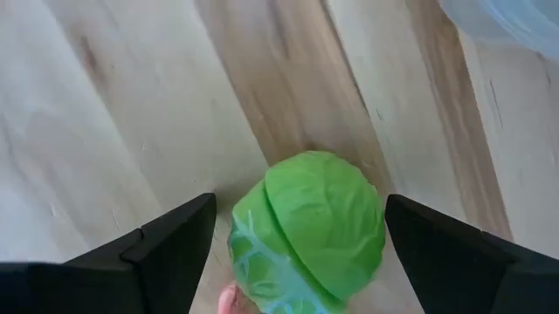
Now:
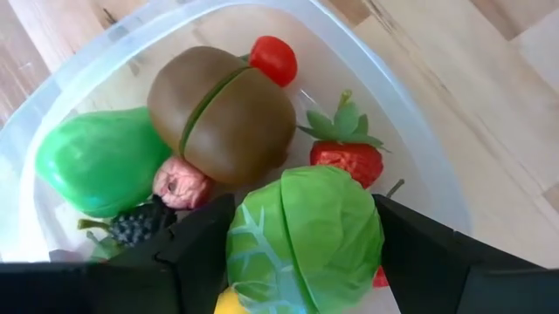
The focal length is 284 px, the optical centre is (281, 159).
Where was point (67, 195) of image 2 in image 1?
out of view
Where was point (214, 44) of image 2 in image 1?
out of view
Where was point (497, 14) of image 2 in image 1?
out of view
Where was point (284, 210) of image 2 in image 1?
moved
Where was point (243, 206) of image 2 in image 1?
moved
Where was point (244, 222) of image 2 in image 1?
moved
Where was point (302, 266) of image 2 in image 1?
moved
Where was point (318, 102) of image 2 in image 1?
out of view
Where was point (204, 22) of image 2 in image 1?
out of view
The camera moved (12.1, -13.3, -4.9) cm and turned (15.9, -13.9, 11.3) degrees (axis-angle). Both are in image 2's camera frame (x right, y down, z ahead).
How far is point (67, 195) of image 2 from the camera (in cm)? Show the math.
In image 1: out of view, so can't triangulate
Depth ≈ 11.5 cm
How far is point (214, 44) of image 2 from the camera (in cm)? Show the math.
In image 1: out of view, so can't triangulate
Depth ≈ 16.3 cm
